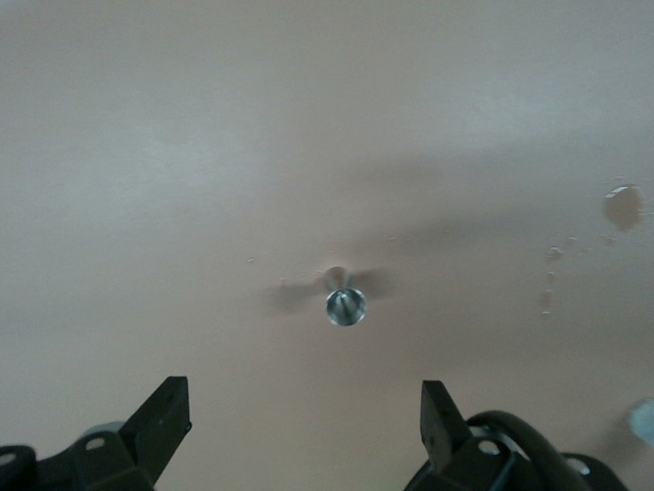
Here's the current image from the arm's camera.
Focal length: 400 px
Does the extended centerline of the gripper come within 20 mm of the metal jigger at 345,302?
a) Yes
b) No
b
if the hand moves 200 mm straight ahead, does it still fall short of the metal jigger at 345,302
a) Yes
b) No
a
